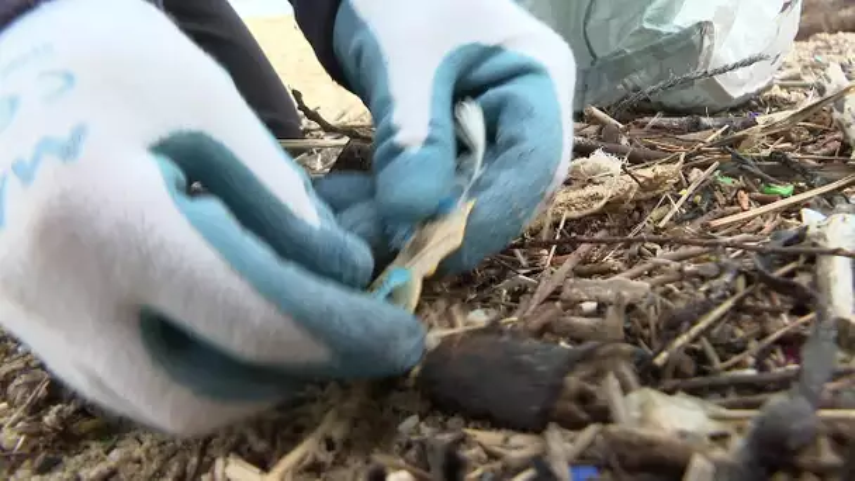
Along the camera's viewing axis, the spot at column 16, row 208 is 36.9 centimeters out.
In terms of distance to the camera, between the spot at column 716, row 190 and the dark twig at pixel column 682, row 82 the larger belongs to the dark twig at pixel column 682, row 82.
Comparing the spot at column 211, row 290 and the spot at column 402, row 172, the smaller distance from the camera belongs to the spot at column 211, row 290.
